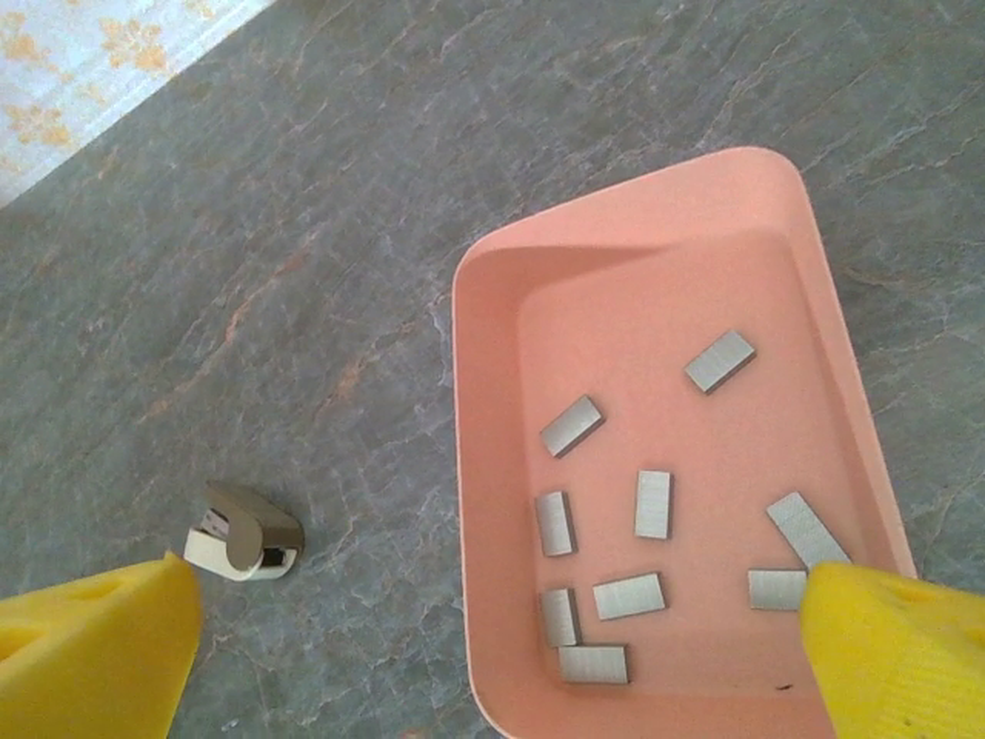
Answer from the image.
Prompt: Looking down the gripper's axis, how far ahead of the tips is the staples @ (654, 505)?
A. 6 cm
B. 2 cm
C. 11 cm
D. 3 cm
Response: C

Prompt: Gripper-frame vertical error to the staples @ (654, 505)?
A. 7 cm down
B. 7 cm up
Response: A

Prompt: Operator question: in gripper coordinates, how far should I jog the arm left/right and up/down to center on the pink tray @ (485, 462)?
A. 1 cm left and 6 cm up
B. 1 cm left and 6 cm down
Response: B

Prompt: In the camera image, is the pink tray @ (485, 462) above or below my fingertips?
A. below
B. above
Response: B

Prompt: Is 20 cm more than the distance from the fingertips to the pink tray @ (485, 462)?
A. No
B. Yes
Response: B

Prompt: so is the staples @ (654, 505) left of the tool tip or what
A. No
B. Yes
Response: A

